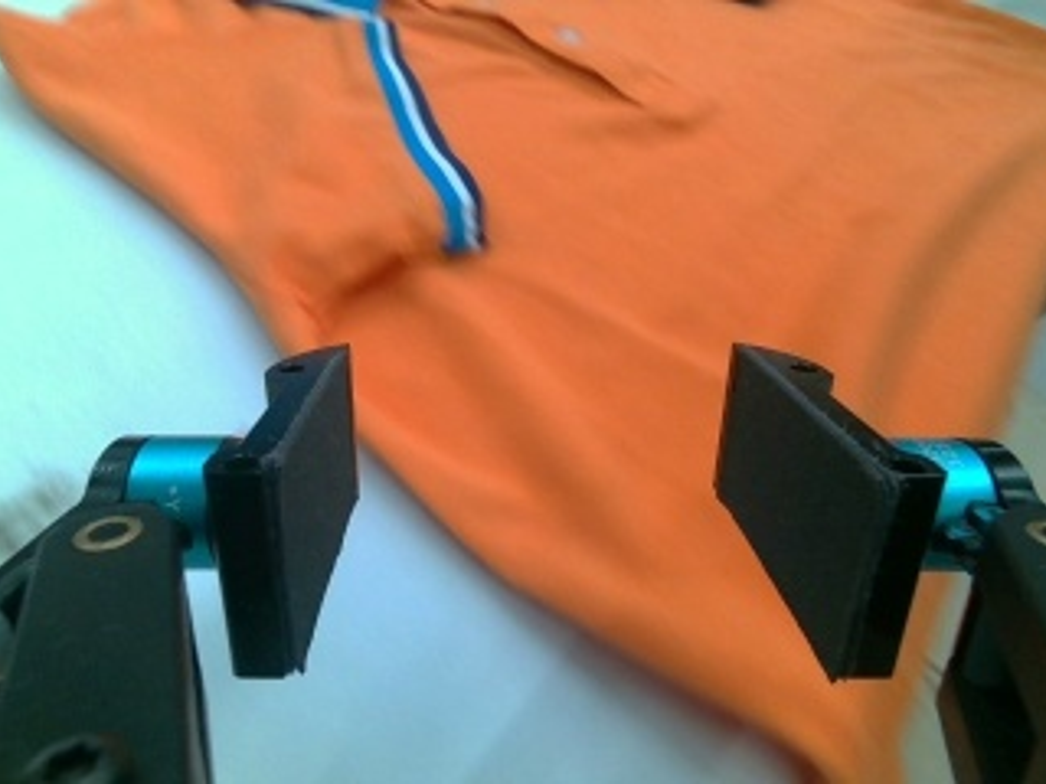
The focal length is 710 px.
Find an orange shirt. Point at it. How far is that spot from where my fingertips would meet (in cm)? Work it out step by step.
Where the fingertips would meet: at (541, 432), depth ≈ 11.2 cm
Orange shirt: at (782, 171), depth ≈ 28.7 cm
Ahead = object depth − fingertip depth = 28.7 − 11.2 = 17.5 cm
Right of the fingertips ≈ 11.5 cm
Down from the fingertips ≈ -9.6 cm
Straight-line distance = √(ahead² + right² + down²) = √(17.5² + 11.5² + (-9.6)²) = 23.0 cm
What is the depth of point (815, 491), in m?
0.083
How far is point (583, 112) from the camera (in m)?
0.297
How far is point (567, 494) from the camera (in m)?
0.183
